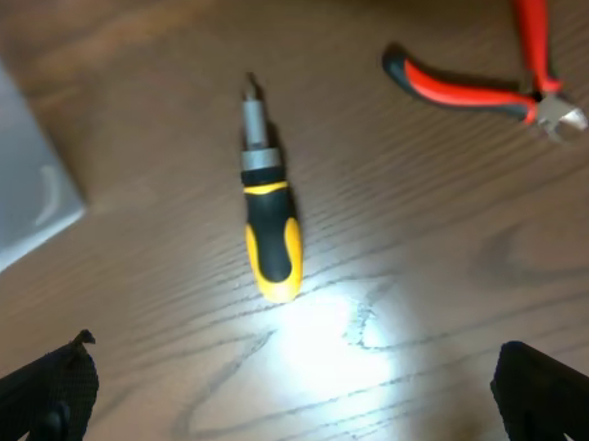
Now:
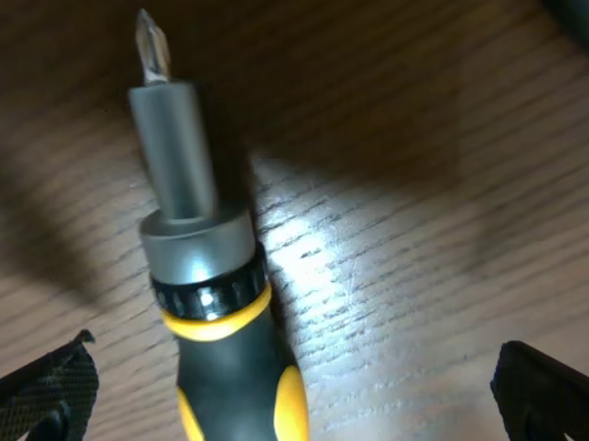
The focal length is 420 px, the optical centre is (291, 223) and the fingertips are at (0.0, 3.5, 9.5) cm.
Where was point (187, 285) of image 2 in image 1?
[253, 170]
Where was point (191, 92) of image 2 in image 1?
[259, 105]
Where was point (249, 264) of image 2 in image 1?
[278, 167]
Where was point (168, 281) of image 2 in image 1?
[247, 169]
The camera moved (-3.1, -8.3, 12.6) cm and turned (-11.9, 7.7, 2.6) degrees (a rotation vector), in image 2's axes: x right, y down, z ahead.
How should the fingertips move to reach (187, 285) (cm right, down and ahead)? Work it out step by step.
Match in image 1: (253, 170)
Lens distortion: small
With the camera's turn undone = (253, 170) rotated by (11.9, -7.7, -2.6) degrees = (187, 79)
Disparity in y = 79 - 285 = -206 px
Pixels from centre = 79 - 223 = -144 px
Depth = (focal length * move down - pixels from centre * move ahead) / disparity = (420 * (-8.3) - (-144) * 12.6) / (-206) = (-3486 - (-1814.4)) / (-206) = -1671.6 / (-206) = 8.1 cm
Right of the camera = (x - centre x) * depth / focal length = (187 - 291) * 8.1 / 420 = -2.0 cm
Down from the camera = (y - centre y) * depth / focal length = (285 - 223) * 8.1 / 420 = 1.2 cm
From the fingertips = (right, down, depth) - fingertips = (-2.0, 1.2, 8.1) - (0.0, 3.5, 9.5) = (-2.0, -2.3, -1.4) cm
If I closed now, would that point be between the fingertips? no
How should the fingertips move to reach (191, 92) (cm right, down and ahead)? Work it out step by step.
Match in image 1: (259, 105)
Lens distortion: too large to triangulate
Depth ~ 7.5 cm
Right of the camera = (x - centre x) * depth / focal length = (191 - 291) * 7.5 / 420 = -1.8 cm
Down from the camera = (y - centre y) * depth / focal length = (92 - 223) * 7.5 / 420 = -2.3 cm
From the fingertips = (right, down, depth) - fingertips = (-1.8, -2.3, 7.5) - (0.0, 3.5, 9.5) = (-1.8, -5.8, -2.0) cm
If I closed now, would that point be between the fingertips? no
